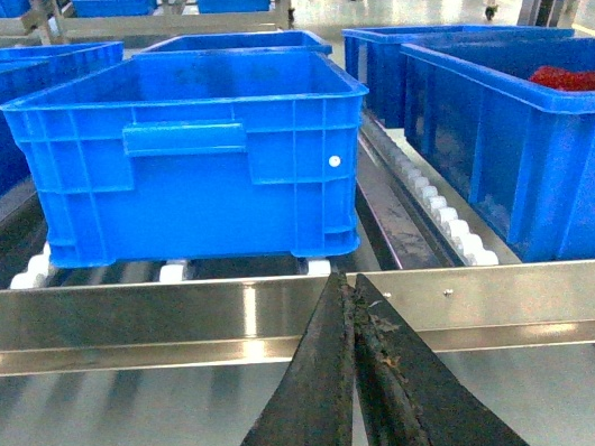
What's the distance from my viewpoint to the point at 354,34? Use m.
about 0.978 metres
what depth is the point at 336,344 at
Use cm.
about 7.5 centimetres
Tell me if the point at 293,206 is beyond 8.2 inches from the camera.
yes
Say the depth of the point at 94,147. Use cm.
about 38.4 centimetres
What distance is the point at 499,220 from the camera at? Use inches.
about 18.9 inches
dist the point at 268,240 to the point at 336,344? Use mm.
about 357 millimetres
